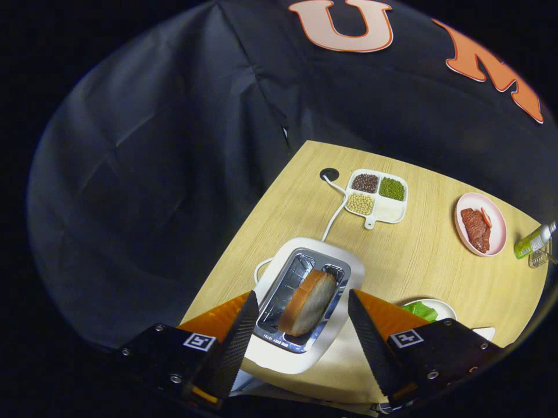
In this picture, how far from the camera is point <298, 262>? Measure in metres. 0.234 m
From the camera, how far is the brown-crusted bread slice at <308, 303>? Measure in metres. 0.160 m
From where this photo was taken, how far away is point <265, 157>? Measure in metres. 0.884 m
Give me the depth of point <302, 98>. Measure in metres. 0.674 m
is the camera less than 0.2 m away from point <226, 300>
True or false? false
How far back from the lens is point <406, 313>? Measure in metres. 0.079 m
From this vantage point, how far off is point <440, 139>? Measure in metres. 0.388 m
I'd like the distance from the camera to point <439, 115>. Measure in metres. 0.326 m
